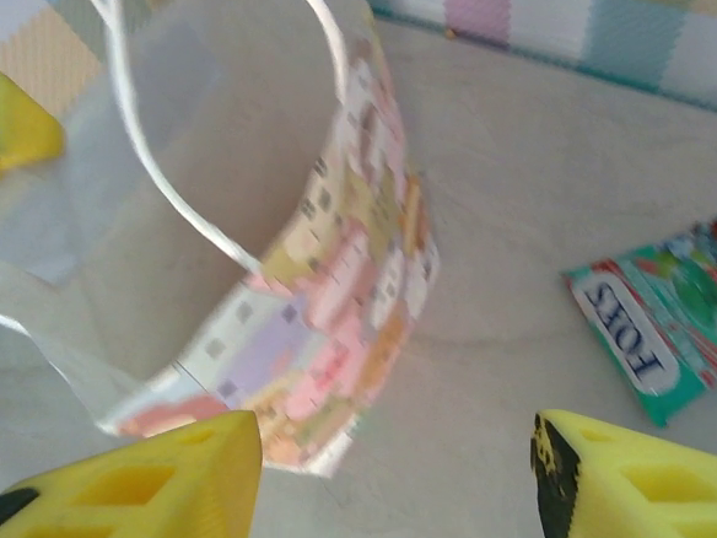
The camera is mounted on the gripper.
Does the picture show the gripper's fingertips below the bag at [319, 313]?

Yes.

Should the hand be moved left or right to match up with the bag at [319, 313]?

Left.

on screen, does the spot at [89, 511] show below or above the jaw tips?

Below.

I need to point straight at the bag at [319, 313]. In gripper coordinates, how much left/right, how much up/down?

3.2 cm to the left, 4.5 cm down.

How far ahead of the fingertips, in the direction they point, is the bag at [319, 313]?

11.1 cm.

